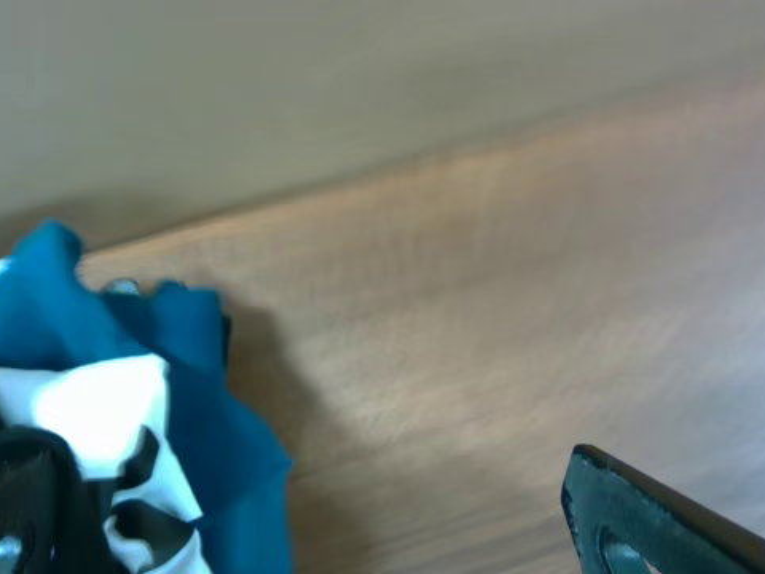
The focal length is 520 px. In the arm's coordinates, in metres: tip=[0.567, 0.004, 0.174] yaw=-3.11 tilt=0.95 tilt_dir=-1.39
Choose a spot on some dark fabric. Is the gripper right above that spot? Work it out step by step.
Dark fabric: at (32, 324)
Spot straight below the gripper: (392, 523)
Error right in the image ≈ -0.137 m
Error up in the image ≈ 0.071 m
Image right, in the arm's axes = (cos(yaw), sin(yaw)) = (cos(-3.11), sin(-3.11)) = (-1.000, -0.032)
Image up, in the arm's axes = (-sin(yaw), cos(yaw)) = (0.032, -1.000)
Move = error right * image right + error up * image up = -0.137 * (-1.000, -0.032) + 0.071 * (0.032, -1.000) = (0.139, -0.067) m
Target = tip + move = (0.567, 0.004) + (0.139, -0.067) = (0.706, -0.063) m
Distance to move = sqrt(0.139^2 + (-0.067)^2) = 0.154 m
Lined up (within 0.02 m)? 0.154 >= 0.02, so no
